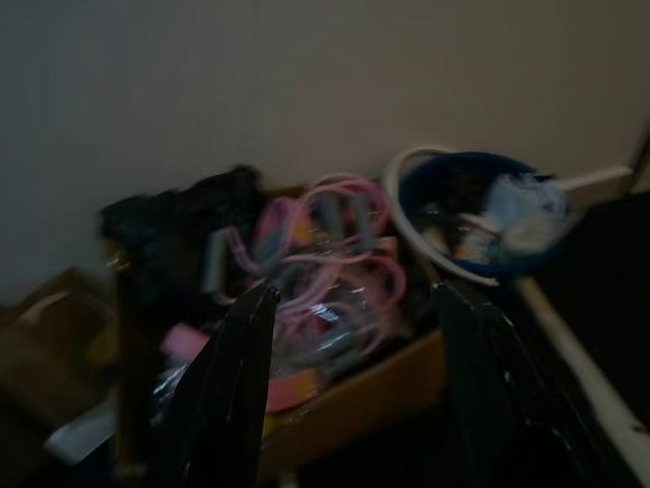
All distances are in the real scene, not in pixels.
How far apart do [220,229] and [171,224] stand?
0.080 m

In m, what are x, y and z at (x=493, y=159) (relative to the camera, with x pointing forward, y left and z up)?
(0.825, -0.323, 0.160)

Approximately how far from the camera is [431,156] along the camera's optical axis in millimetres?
854

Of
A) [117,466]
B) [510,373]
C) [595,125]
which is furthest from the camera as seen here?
[595,125]

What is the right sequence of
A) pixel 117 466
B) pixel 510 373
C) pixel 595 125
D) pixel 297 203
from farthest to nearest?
pixel 595 125, pixel 297 203, pixel 117 466, pixel 510 373

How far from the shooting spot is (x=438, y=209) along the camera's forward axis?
0.800 metres

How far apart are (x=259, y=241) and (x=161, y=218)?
0.552 ft

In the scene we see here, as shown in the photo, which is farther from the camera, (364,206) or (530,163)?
(530,163)

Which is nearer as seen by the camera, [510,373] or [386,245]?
[510,373]

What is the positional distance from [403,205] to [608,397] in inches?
20.22

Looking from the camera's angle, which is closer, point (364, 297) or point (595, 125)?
point (364, 297)

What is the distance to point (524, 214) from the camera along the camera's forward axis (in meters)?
0.741

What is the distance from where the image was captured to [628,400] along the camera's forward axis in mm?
761

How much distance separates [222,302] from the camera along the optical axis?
65.6 centimetres

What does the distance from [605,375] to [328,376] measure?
1.906 ft

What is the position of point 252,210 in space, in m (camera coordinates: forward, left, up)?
(0.729, 0.135, 0.051)

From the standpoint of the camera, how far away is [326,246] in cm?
64.6

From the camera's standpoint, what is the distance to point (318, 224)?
67.3 centimetres

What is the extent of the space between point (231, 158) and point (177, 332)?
1.083 feet

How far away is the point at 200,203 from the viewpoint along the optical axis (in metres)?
0.724

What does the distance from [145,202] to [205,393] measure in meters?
0.708

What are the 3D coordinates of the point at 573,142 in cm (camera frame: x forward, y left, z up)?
(92.6, -54.2, 21.6)

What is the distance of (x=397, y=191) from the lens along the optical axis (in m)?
0.738
